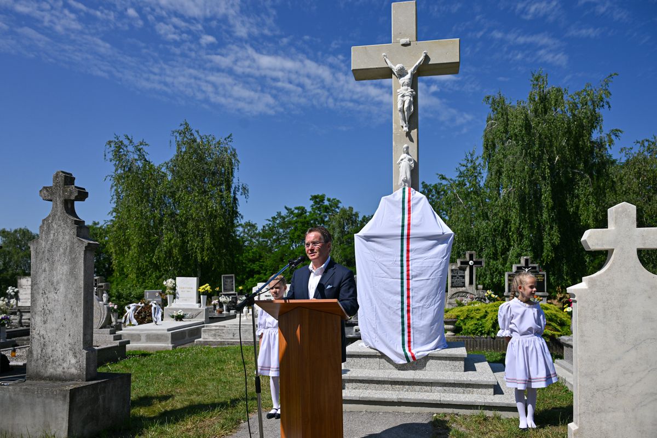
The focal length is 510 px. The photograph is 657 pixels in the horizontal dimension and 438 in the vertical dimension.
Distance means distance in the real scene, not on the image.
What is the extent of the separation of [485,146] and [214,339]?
578 inches

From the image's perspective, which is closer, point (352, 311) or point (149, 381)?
point (352, 311)

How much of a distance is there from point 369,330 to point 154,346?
349 inches

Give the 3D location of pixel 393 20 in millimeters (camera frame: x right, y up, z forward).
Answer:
(1076, 3265, 8367)

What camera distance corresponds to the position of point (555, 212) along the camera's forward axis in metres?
20.3

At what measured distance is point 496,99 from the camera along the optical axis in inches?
893

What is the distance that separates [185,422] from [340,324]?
2777mm

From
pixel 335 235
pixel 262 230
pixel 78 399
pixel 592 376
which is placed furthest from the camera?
pixel 262 230

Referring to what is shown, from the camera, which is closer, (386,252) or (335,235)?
(386,252)

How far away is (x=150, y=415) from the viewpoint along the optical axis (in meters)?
6.23

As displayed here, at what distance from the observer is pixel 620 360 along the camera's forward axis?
3.81 meters

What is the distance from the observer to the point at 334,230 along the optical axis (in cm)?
4472

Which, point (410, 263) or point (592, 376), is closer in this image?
point (592, 376)

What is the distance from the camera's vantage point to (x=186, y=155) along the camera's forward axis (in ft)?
99.3

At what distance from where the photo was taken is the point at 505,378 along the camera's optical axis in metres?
6.30

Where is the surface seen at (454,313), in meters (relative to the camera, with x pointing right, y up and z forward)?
(2.99, -2.25, 12.03)

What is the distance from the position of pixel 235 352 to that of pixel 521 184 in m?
13.7

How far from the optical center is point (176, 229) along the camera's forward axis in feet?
97.2

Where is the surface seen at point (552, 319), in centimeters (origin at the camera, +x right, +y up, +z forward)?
(487, -219, 1109)

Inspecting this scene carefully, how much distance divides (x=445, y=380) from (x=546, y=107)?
18.1m

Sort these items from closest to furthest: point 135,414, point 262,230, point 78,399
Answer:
point 78,399 → point 135,414 → point 262,230

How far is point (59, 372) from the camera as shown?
18.0 ft

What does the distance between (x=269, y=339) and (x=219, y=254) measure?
2372 cm
